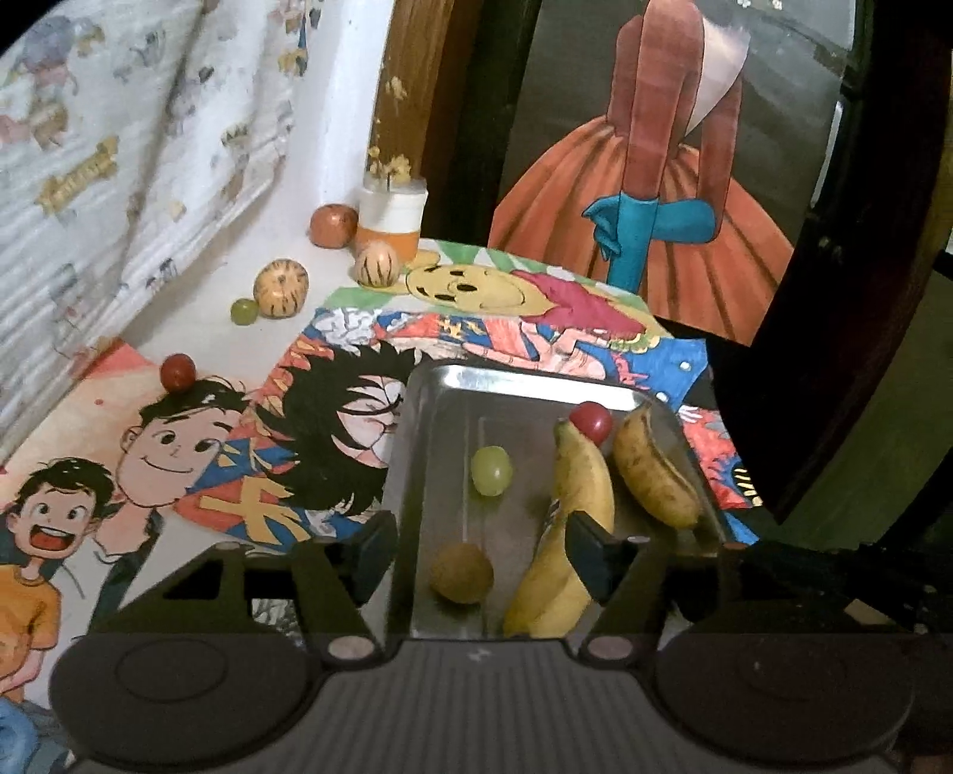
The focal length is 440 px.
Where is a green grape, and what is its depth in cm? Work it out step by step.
Location: (491, 468)
Opposite edges: (491, 446), (491, 496)
Size in the image = 496 − 446 = 50 px
Actual size ≈ 2.8 cm
Depth = focal length × actual size / size in the image = 440 × 2.8 / 50 = 24.6 cm
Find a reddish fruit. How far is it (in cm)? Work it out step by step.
Location: (590, 417)
Opposite edges: (577, 406), (610, 434)
Size in the image = √((610 − 577)² + (434 − 406)²) = 43 px
Actual size ≈ 3.0 cm
Depth = focal length × actual size / size in the image = 440 × 3.0 / 43 = 30.7 cm
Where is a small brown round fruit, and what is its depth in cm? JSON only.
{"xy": [461, 571], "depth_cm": 18.2}
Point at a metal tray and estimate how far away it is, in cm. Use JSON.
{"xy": [458, 409], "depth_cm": 30.8}
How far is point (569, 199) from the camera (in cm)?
71.8
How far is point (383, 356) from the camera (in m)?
0.348
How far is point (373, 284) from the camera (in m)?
0.449
